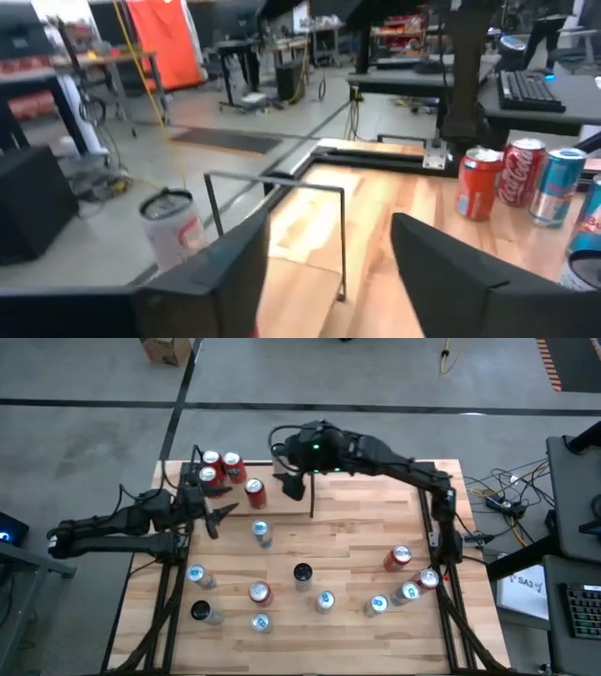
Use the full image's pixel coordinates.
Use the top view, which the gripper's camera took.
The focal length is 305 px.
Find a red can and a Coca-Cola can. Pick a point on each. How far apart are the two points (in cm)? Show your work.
Red can: pixel (481, 183), depth: about 52.6 cm
Coca-Cola can: pixel (522, 171), depth: about 55.6 cm
Gap across the image: about 9.5 cm
Depth gap = 55.6 - 52.6 = 3.0 cm
Distance = sqrt(gap across the image^2 + depth gap^2) = sqrt(9.5^2 + 3.0^2) = 10.0 cm
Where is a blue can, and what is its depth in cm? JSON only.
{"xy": [562, 186], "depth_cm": 48.7}
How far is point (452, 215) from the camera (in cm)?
58.0
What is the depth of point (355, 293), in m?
0.44
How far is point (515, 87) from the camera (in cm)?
102.6
